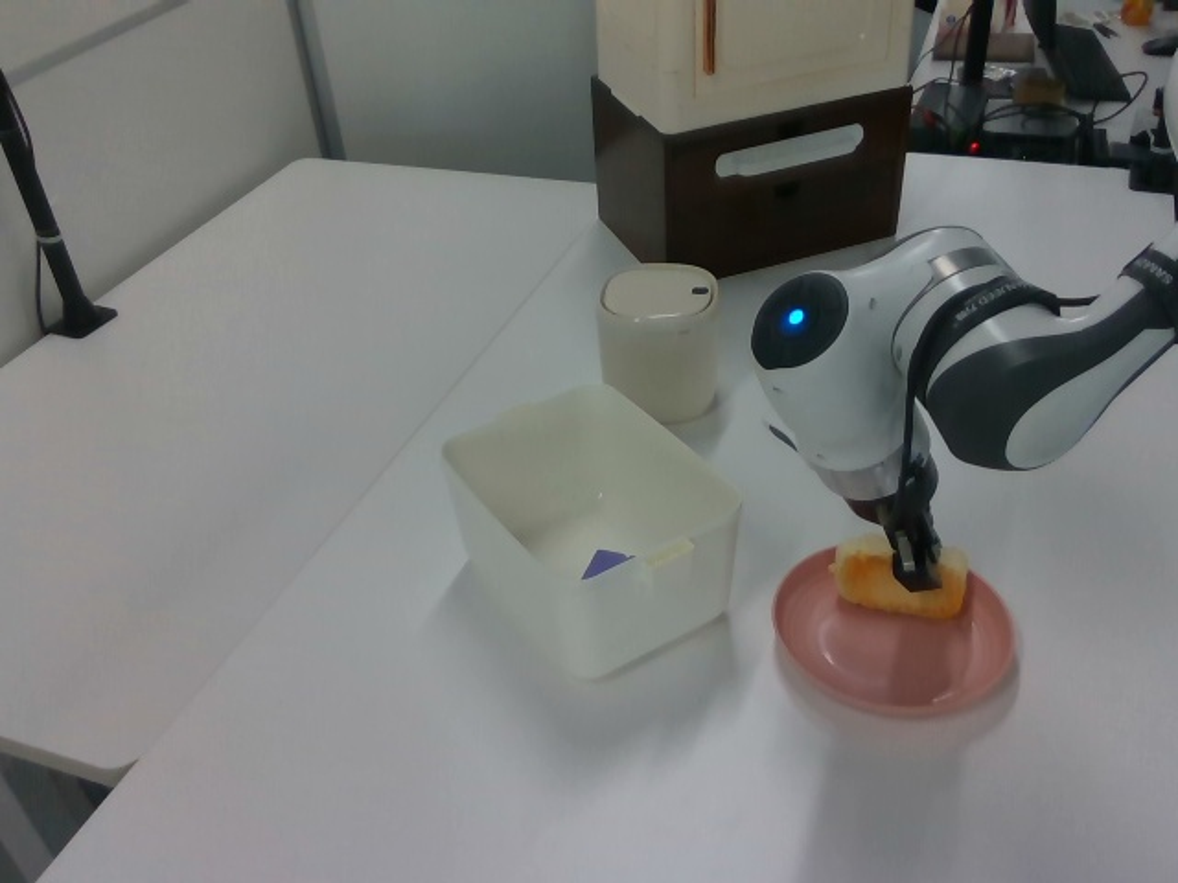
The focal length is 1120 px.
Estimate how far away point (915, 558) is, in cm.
89.2
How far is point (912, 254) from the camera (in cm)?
73.0
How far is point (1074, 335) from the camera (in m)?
0.66
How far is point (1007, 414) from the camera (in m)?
0.66
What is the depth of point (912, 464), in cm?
80.3
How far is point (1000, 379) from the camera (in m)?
0.66
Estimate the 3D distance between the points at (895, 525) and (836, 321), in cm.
23.4
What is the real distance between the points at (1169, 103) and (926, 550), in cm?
38.2
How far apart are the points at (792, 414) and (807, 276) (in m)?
0.09
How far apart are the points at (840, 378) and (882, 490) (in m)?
0.14
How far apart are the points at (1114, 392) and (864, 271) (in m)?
0.17
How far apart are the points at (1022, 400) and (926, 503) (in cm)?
21.4
